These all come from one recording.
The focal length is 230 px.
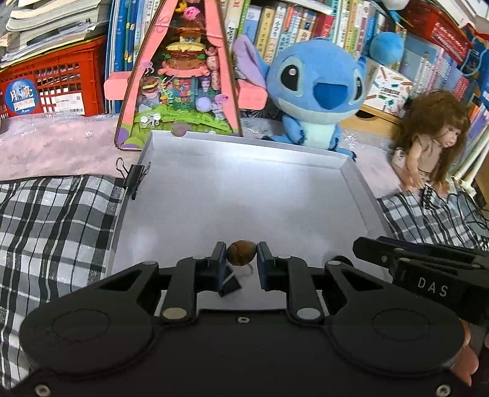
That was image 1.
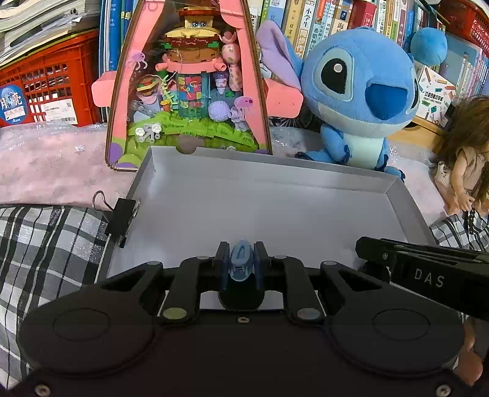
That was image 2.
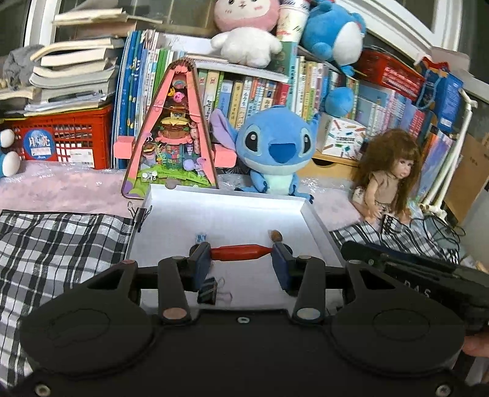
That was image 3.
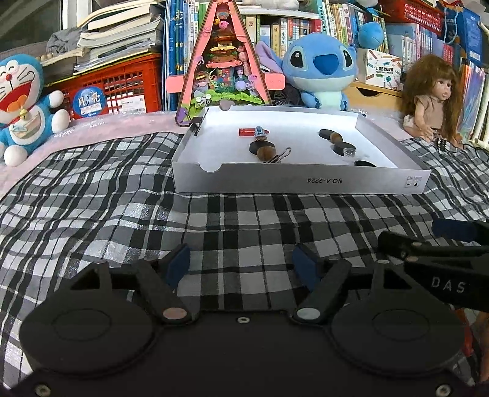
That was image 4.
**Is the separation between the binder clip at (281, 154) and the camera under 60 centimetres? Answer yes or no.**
yes

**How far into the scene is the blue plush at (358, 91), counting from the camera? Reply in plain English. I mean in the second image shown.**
Roughly 17.7 centimetres from the viewpoint.

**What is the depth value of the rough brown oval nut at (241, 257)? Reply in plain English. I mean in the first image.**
Around 15.0 centimetres.

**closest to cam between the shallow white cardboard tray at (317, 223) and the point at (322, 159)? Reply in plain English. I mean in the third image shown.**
Closer: the shallow white cardboard tray at (317, 223)

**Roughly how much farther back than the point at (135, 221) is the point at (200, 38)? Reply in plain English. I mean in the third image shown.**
Around 22.9 centimetres, I think.

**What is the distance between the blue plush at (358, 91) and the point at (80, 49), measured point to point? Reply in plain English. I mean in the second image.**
My estimate is 31.4 centimetres.

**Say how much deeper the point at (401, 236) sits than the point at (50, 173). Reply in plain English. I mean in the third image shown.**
9.5 centimetres.

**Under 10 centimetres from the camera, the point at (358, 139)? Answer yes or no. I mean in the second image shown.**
no

